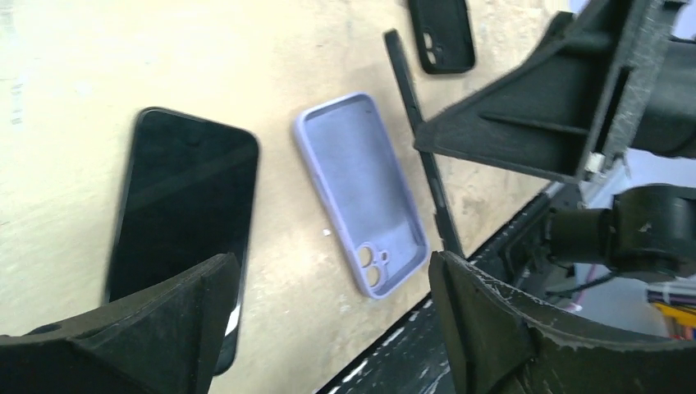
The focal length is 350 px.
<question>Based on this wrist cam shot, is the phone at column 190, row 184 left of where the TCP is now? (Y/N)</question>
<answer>Y</answer>
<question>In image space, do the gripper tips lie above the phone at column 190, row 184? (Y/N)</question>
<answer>N</answer>
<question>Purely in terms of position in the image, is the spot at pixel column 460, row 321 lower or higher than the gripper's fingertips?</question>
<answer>lower</answer>
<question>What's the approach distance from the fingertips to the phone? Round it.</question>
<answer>around 2 in</answer>
